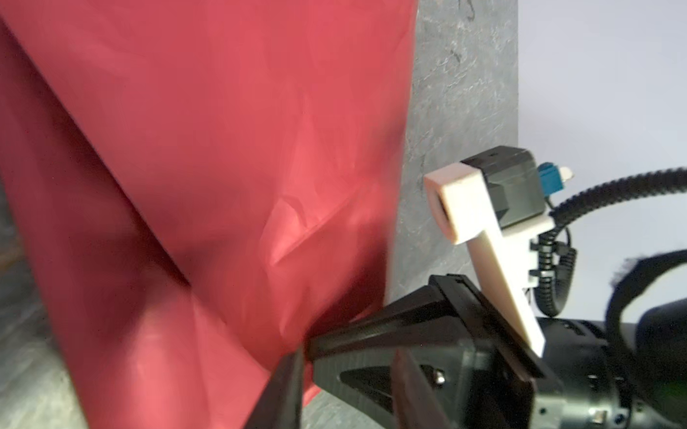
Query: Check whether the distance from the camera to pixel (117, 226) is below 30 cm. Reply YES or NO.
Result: YES.
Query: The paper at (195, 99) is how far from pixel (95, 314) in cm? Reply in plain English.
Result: The straight-line distance between pixel (95, 314) and the paper at (195, 99) is 7.4 cm.
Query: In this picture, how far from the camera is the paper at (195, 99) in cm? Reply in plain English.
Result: From the look of it, the paper at (195, 99) is 10.8 cm from the camera.
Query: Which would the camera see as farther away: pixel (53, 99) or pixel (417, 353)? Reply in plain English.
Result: Comparing how far pixel (53, 99) and pixel (417, 353) are from the camera, the farther is pixel (417, 353).
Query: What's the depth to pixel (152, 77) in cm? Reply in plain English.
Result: Seen from the camera, pixel (152, 77) lies at a depth of 9.9 cm.
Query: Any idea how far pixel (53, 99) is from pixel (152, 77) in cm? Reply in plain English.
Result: In the real scene, pixel (53, 99) and pixel (152, 77) are separated by 2.6 cm, point to point.
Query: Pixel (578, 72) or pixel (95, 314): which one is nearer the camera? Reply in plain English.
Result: For pixel (578, 72) versus pixel (95, 314), closer to the camera is pixel (95, 314).
